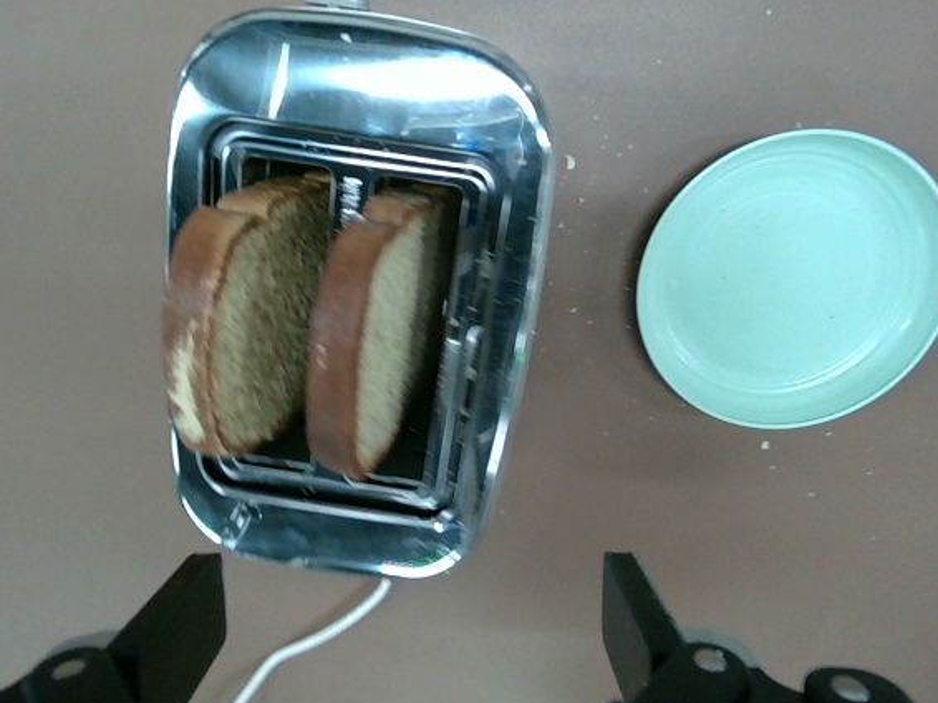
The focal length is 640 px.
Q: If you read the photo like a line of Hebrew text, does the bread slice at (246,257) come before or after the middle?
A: after
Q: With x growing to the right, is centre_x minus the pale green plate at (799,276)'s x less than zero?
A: yes
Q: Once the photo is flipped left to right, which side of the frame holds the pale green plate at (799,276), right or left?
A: left
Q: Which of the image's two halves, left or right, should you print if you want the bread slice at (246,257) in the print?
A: left
